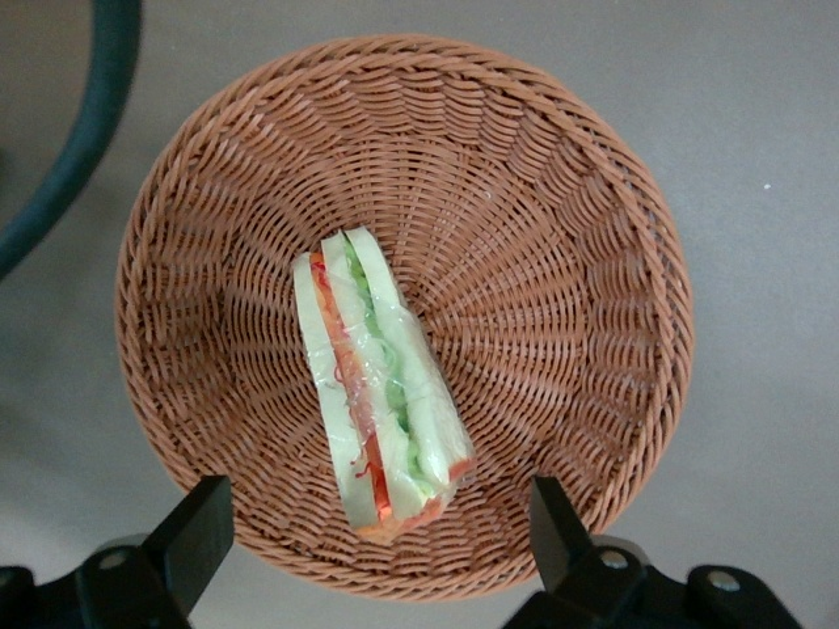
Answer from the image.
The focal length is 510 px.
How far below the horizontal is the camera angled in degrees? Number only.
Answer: 77
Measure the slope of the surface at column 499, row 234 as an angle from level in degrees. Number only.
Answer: 7
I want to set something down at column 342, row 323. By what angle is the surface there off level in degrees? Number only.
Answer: 39
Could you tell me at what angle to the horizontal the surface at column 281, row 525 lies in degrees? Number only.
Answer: 57
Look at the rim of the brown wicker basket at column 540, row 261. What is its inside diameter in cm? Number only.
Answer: 27.4
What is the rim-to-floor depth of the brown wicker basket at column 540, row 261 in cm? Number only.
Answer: 4.2
